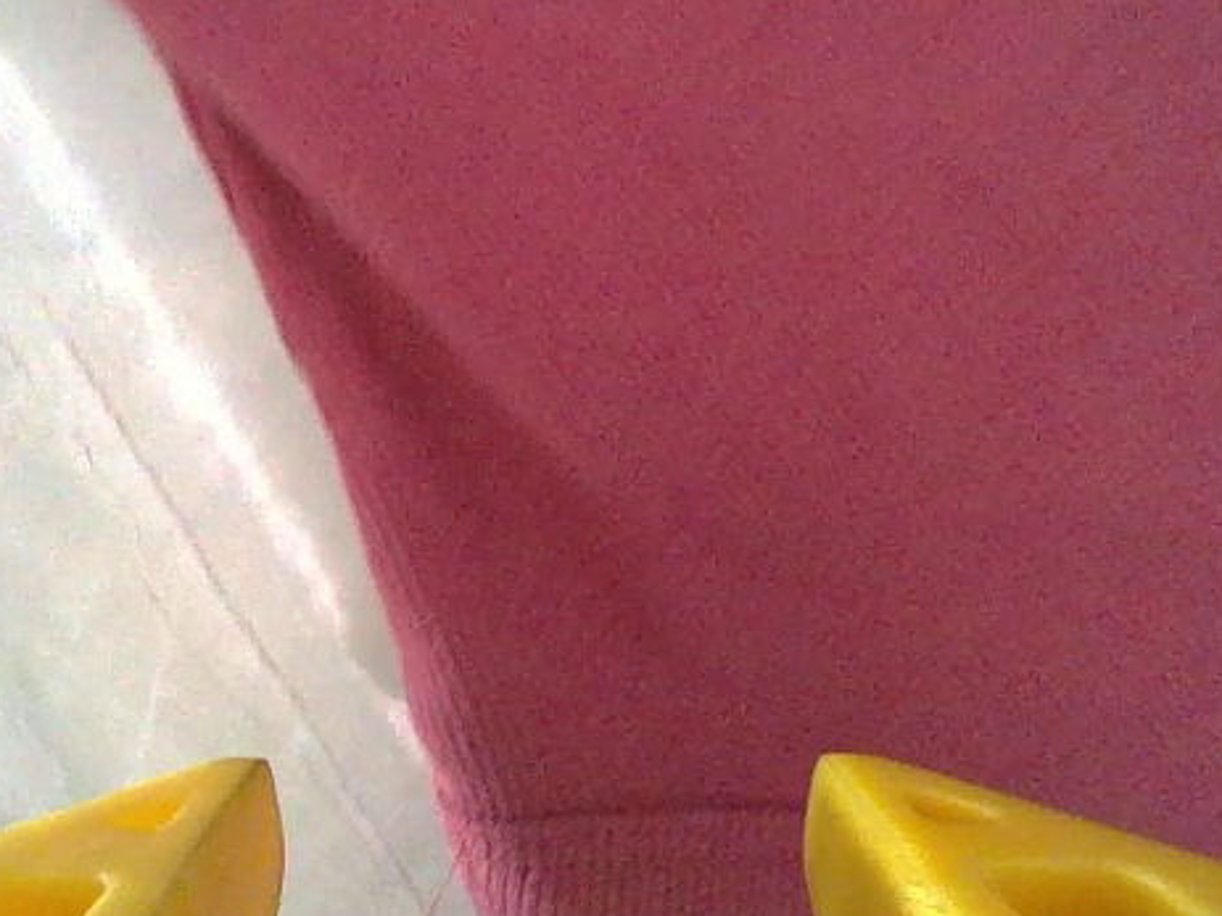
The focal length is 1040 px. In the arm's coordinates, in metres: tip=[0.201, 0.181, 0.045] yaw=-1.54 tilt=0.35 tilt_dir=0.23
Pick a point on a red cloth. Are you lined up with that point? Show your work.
Red cloth: at (808, 215)
Where the gripper would land: (555, 700)
Offset right in the picture ≈ 0.029 m
Offset up in the picture ≈ 0.055 m
Picture right, in the arm's axes = (cos(yaw), sin(yaw)) = (cos(-1.54), sin(-1.54)) = (0.031, -1.000)
Picture up, in the arm's axes = (-sin(yaw), cos(yaw)) = (1.000, 0.031)
Move = offset right × picture right + offset up × picture up = 0.029 × (0.031, -1.000) + 0.055 × (1.000, 0.031) = (0.056, -0.027) m
New position = tip + move = (0.201, 0.181) + (0.056, -0.027) = (0.257, 0.154) m
Length of the move = √(0.056² + (-0.027)²) = 0.062 m
Lined up (within 0.02 m)? 0.062 ≥ 0.02, so no
